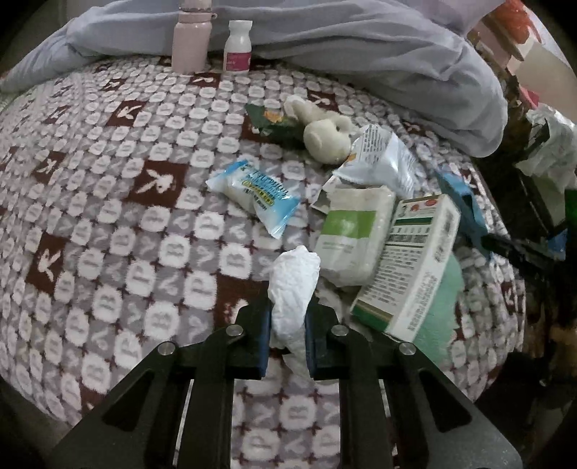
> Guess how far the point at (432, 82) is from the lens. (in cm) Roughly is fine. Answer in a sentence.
The point at (432, 82) is at a depth of 25 centimeters.
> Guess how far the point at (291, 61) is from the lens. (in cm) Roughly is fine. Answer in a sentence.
The point at (291, 61) is at a depth of 33 centimeters.
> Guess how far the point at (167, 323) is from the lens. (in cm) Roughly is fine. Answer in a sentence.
The point at (167, 323) is at a depth of 13 centimeters.
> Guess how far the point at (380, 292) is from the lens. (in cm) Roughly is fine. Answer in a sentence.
The point at (380, 292) is at a depth of 14 centimeters.
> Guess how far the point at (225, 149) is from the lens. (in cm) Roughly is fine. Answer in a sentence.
The point at (225, 149) is at a depth of 23 centimeters.
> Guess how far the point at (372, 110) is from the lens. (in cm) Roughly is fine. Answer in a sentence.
The point at (372, 110) is at a depth of 33 centimeters.
